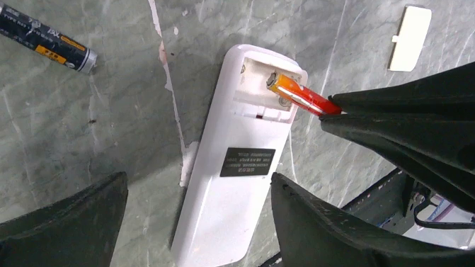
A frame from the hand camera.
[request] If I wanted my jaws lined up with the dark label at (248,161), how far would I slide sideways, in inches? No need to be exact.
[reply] 1 inch right
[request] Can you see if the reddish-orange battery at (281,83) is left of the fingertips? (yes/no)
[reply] No
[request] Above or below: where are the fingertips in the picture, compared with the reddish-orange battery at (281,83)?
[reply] Below
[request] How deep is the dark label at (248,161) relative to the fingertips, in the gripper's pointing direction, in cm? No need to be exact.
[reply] 2 centimeters
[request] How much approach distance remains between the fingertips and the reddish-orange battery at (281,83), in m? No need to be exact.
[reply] 0.04 meters
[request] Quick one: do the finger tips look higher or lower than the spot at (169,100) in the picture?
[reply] Lower
